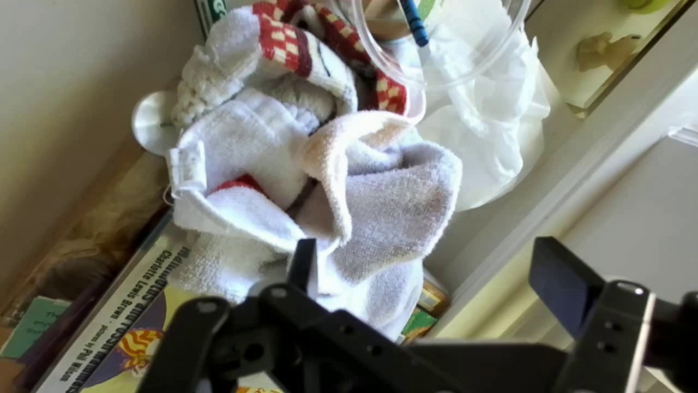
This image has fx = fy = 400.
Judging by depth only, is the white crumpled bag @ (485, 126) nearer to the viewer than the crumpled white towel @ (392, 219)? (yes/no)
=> no
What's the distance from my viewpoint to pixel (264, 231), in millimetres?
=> It's 195 mm away.
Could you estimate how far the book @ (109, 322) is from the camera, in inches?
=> About 10.1 in.
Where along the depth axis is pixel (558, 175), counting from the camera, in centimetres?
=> Somewhere near 38.1 cm.
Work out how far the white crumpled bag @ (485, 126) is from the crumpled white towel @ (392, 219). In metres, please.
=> About 0.136 m, straight-line.
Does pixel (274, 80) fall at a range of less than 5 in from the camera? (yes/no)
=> no
